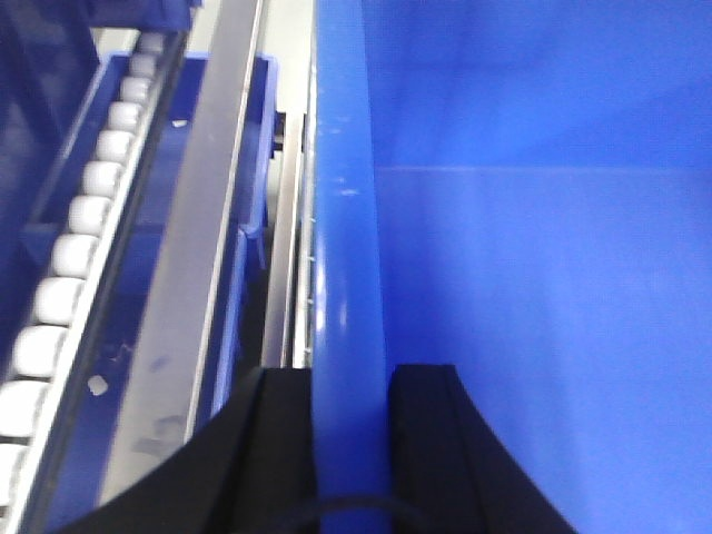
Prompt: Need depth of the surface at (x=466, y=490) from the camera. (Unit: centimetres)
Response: 7.6 cm

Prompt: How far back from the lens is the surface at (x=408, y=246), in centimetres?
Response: 31.2 cm

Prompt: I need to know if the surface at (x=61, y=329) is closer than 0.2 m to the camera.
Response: no

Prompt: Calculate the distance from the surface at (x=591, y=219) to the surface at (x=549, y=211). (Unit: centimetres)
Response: 2.5 cm

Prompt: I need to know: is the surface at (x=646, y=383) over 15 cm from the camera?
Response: yes

